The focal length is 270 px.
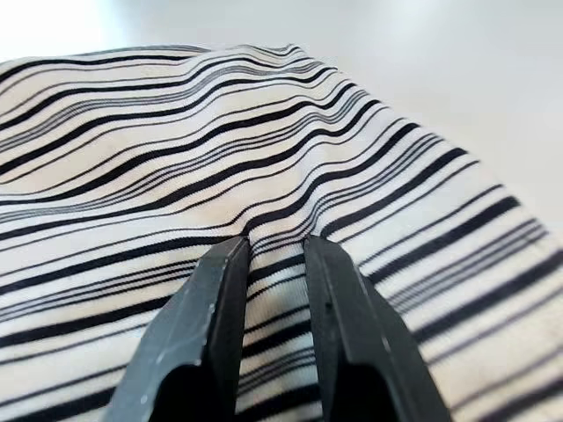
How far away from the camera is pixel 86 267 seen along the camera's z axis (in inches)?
3.51

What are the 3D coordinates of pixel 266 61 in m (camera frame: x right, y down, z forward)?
(-0.008, -0.088, 0.142)

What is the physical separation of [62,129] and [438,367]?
17.0cm

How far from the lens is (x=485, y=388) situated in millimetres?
69

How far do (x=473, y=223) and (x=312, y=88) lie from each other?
9.6 centimetres

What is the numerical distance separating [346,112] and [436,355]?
0.106 m

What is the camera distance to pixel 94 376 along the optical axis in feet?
0.236

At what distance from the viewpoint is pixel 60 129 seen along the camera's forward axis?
0.392 feet

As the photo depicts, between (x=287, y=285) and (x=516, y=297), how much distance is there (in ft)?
0.225

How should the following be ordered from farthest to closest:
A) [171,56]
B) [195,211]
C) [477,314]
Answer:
1. [171,56]
2. [195,211]
3. [477,314]

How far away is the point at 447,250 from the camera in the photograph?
0.291 ft

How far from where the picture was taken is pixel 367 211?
0.104m

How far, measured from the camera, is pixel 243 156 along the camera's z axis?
12.1 cm

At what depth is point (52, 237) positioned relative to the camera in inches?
3.72

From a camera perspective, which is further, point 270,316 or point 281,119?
point 281,119

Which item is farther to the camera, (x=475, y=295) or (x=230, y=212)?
(x=230, y=212)

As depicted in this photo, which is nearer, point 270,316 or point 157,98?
point 270,316

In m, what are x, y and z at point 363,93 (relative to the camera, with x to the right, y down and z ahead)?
(0.042, -0.067, 0.134)

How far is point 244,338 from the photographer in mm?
87

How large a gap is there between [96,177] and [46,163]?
0.023 m

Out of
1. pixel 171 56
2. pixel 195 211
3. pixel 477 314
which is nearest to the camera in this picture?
pixel 477 314

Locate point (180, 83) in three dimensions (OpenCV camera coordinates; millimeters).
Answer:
(-50, -72, 134)

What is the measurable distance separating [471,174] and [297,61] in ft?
0.343
